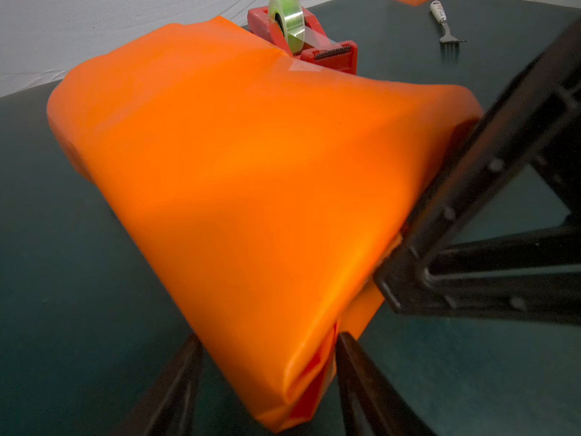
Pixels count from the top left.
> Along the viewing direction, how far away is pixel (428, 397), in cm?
11.7
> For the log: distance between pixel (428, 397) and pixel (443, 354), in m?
0.021
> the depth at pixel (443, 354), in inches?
5.0
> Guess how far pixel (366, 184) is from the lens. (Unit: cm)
7.9
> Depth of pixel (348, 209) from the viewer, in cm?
7.4
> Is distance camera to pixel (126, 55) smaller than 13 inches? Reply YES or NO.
YES
